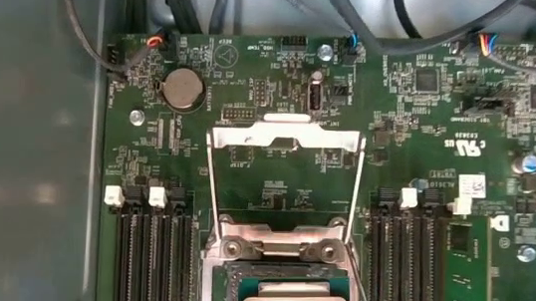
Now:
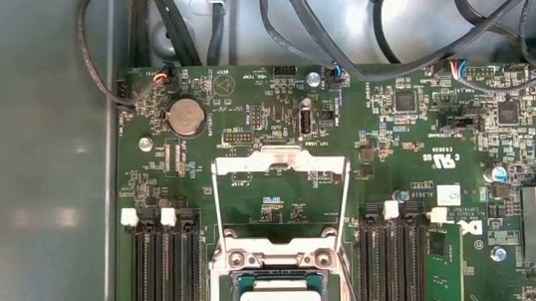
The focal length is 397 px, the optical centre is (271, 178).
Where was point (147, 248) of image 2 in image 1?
[134, 233]
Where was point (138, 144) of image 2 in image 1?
[129, 117]
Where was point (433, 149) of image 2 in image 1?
[456, 134]
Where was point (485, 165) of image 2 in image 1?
[514, 155]
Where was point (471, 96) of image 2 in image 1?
[500, 77]
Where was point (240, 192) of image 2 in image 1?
[239, 174]
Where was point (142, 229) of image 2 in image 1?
[129, 211]
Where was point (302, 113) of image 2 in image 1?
[312, 87]
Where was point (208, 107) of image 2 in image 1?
[208, 79]
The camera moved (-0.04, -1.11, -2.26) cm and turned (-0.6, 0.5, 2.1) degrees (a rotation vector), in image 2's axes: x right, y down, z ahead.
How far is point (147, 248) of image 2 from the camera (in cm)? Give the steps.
Match in image 1: (134, 233)
Lens distortion: small
With the camera's turn undone = (134, 233) rotated by (0.6, -0.5, -2.1) degrees = (132, 234)
Shift in x = 132 - 147 = -15 px
Pixels from centre = 132 - 271 = -139 px
Depth = (focal length * move right - pixels from centre * move ahead) / shift = (397 * (-0.04) - (-139) * (-2.26)) / (-15) = (-15.88 - 314.14) / (-15) = -330.02 / (-15) = 22.0 cm
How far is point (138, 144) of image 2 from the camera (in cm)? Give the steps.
Match in image 1: (129, 117)
Lens distortion: small
With the camera's turn undone = (129, 117) rotated by (0.6, -0.5, -2.1) degrees = (123, 118)
Shift in y = 118 - 144 = -26 px
Pixels from centre = 118 - 178 = -60 px
Depth = (focal length * move down - pixels from centre * move ahead) / shift = (397 * (-1.11) - (-60) * (-2.26)) / (-26) = (-440.67 - 135.6) / (-26) = -576.27 / (-26) = 22.2 cm
